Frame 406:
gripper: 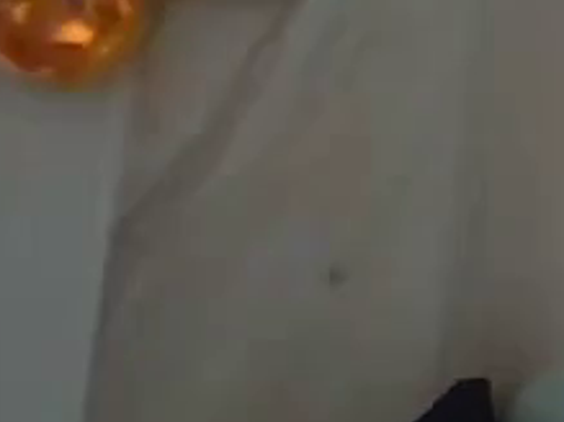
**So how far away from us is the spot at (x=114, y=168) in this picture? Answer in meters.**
0.124 metres

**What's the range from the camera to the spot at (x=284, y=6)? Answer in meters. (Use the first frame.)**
0.124 metres

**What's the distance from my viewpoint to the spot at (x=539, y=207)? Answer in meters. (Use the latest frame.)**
0.110 metres

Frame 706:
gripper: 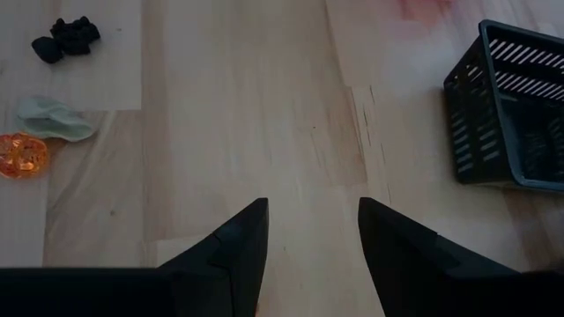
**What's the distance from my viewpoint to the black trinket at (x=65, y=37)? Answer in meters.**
0.167 metres

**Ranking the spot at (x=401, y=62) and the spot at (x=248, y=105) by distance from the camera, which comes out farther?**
The spot at (x=401, y=62)

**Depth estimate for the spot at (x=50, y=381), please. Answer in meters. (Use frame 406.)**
0.119 metres

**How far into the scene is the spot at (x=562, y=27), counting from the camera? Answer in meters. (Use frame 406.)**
0.115 metres

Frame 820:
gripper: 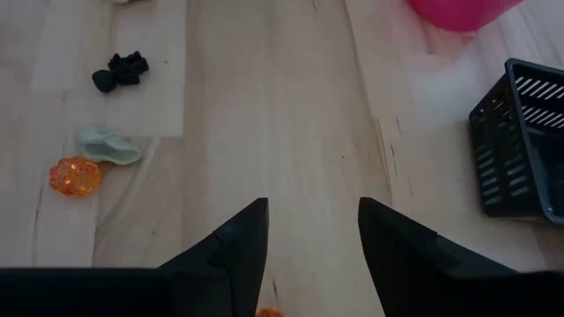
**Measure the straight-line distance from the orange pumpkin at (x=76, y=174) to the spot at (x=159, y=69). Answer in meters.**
0.088 metres

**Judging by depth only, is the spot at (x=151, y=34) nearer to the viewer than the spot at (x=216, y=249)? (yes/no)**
No

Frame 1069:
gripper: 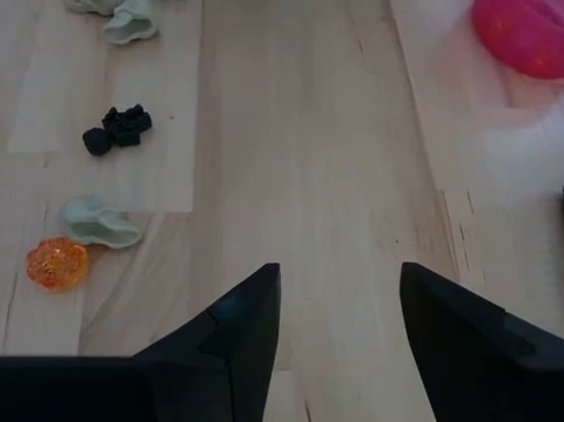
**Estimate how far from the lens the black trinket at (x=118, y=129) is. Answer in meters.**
0.204 metres

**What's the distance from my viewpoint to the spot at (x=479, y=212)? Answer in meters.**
0.220 metres

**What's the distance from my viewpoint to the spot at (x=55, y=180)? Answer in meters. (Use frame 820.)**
0.155 metres

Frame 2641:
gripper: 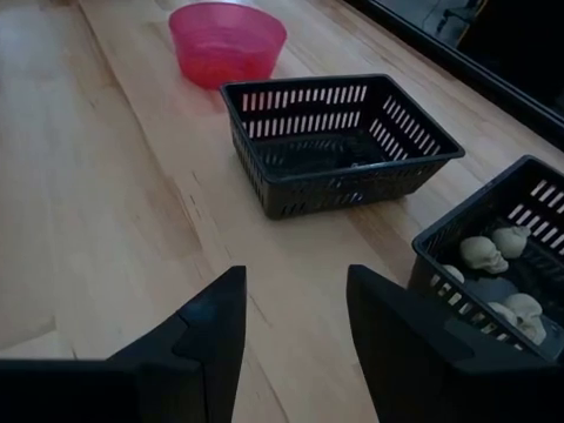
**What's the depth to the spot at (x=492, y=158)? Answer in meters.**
0.380 metres

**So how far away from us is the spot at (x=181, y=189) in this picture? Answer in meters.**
0.281 metres

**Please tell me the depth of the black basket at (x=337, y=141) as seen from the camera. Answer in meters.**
0.348 metres

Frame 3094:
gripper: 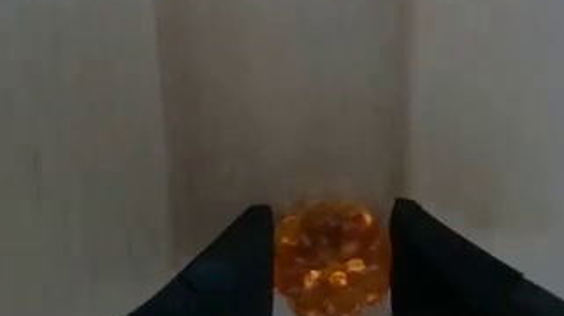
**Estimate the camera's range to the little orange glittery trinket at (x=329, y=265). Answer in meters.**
0.101 metres

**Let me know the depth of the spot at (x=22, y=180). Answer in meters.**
0.099 metres

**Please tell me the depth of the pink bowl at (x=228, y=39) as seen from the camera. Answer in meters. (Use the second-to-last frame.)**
0.427 metres

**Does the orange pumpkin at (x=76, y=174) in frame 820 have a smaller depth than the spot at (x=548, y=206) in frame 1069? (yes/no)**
Yes

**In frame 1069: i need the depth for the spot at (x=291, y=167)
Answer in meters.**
0.216 metres

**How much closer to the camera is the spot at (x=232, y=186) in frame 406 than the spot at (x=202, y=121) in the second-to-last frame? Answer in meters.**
0.220 metres

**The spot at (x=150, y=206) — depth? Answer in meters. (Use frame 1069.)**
0.196 metres

